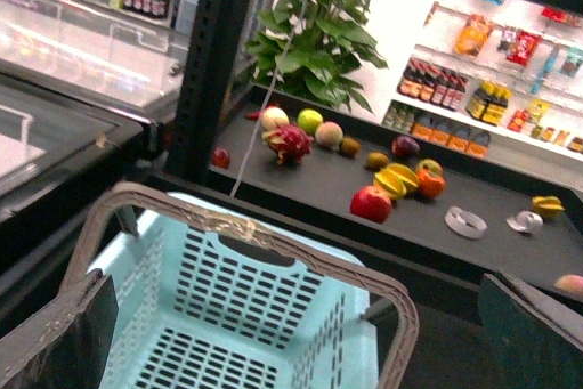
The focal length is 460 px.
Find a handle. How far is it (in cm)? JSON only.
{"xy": [199, 218], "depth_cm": 37.5}
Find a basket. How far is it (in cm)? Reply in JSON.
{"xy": [242, 361], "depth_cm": 65.3}
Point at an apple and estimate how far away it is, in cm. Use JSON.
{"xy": [371, 204], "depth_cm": 109.1}
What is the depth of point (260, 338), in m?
0.672
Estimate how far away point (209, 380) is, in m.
0.608
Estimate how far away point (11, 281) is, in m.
0.574
